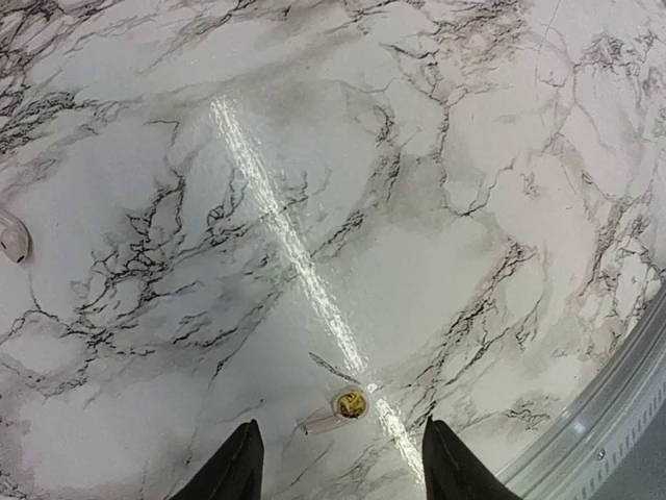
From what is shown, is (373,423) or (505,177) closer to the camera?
(373,423)

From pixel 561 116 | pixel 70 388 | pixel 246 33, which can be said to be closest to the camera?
pixel 70 388

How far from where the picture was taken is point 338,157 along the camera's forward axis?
0.157 m

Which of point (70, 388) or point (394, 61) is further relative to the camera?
point (394, 61)

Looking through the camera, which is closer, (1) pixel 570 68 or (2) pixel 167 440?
(2) pixel 167 440

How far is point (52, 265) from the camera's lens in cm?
12.5

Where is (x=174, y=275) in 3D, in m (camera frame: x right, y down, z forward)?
(-0.071, 0.008, 0.139)

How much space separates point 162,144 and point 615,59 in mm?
370

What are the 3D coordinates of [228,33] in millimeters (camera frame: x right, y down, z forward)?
(-56, -112, 146)

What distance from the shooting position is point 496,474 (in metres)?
0.176

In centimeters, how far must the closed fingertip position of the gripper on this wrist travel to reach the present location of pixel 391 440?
8.1

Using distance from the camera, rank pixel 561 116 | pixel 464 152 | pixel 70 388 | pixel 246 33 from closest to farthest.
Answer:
pixel 70 388, pixel 246 33, pixel 464 152, pixel 561 116

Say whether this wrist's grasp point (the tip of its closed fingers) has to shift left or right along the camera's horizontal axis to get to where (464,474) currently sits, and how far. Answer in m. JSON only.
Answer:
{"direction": "right", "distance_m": 0.026}

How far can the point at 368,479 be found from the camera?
157 mm

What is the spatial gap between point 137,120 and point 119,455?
0.525 ft

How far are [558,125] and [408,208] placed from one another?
13.3 cm

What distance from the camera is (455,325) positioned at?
16.9cm

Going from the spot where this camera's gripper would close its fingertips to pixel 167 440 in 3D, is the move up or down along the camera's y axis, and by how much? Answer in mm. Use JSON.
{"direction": "down", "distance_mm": 32}

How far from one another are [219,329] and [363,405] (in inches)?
2.90

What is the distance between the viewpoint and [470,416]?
0.171m

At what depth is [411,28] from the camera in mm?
169

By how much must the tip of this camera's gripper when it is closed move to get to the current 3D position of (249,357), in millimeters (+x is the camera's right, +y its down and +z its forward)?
(-40, -9, 53)

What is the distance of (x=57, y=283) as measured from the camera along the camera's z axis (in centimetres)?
12.6

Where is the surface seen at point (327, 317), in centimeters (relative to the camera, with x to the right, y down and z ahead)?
(-0.5, 2.6, 15.4)

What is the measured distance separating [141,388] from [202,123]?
0.403 ft

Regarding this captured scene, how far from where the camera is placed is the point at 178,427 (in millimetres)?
137

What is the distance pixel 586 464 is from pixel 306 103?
0.321 metres
